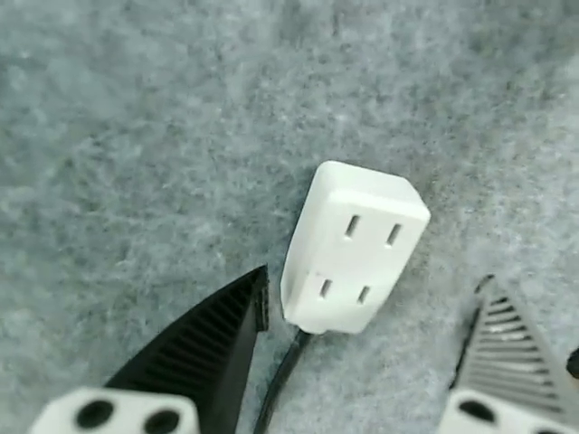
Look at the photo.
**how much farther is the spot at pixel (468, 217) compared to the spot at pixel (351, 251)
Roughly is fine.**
22 millimetres

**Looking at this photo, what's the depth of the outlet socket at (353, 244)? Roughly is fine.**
108 millimetres

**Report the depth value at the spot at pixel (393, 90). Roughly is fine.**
110 millimetres

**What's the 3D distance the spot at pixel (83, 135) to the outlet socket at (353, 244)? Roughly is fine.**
76 millimetres

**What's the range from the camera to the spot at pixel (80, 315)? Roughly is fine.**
135 millimetres

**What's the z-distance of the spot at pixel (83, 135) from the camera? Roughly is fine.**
106 millimetres

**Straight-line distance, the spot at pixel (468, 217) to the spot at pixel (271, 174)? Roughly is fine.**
65 millimetres

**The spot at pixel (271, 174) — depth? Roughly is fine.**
118 millimetres

